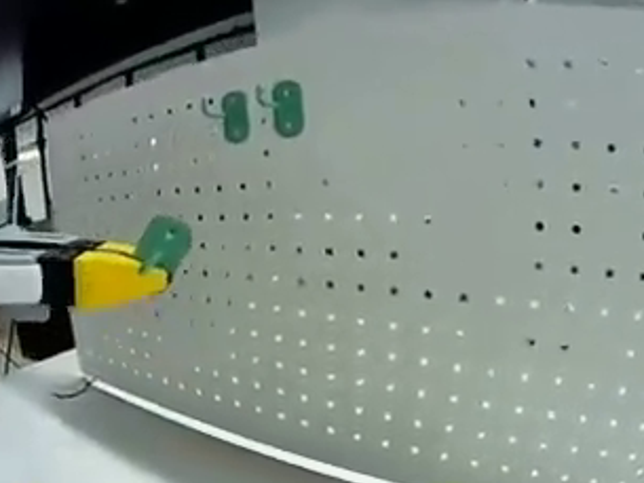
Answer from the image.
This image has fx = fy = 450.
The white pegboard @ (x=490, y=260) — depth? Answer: 28.7cm
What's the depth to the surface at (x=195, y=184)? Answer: 39.2cm
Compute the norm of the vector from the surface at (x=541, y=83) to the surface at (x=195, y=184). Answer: 29.9cm
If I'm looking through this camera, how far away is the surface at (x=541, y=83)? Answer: 25.2cm
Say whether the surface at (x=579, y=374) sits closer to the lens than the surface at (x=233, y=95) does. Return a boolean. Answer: true
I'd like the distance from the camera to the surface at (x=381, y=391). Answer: 33.9cm
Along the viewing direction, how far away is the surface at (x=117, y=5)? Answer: 301.1cm
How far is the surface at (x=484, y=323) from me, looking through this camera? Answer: 29.4cm
